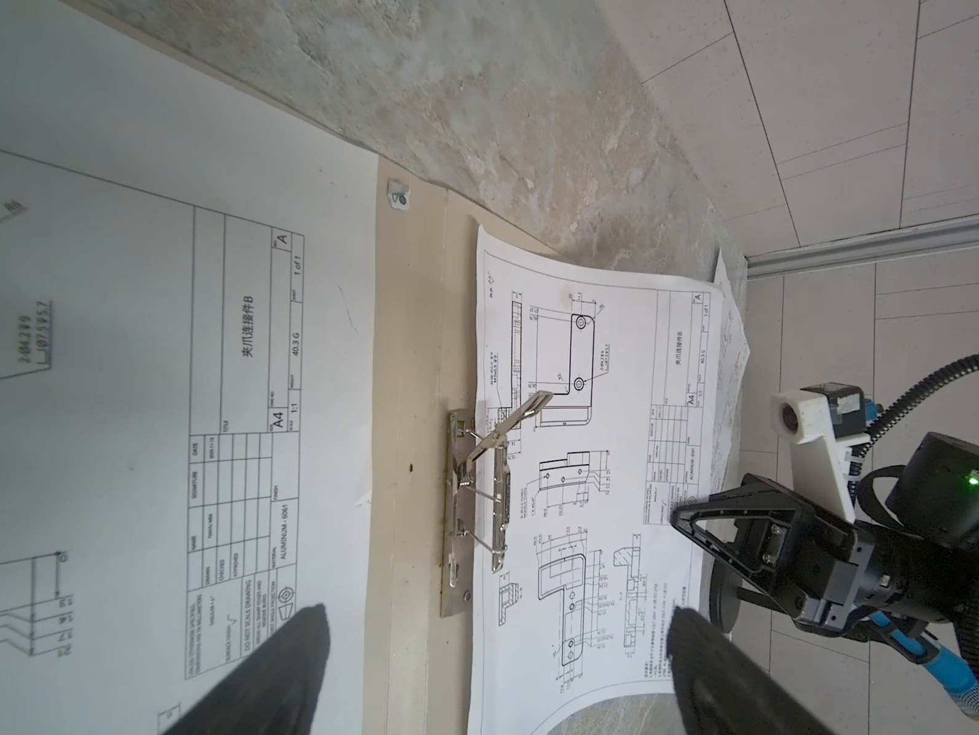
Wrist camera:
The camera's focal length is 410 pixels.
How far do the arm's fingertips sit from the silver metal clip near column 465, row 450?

Around 131 mm, I'd say.

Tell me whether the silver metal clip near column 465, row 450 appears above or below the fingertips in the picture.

The silver metal clip near column 465, row 450 appears above the fingertips in the picture.

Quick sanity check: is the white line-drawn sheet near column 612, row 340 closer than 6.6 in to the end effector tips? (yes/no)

No

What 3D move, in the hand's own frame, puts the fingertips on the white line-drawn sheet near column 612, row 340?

Move the gripper 90 mm right, 25 mm down and 241 mm forward.

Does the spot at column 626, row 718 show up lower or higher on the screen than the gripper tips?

In the picture, the spot at column 626, row 718 appears lower than the gripper tips.

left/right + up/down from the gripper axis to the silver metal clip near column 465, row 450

To center the silver metal clip near column 465, row 450 on the tool axis, the gripper moves 18 mm left and 39 mm down.

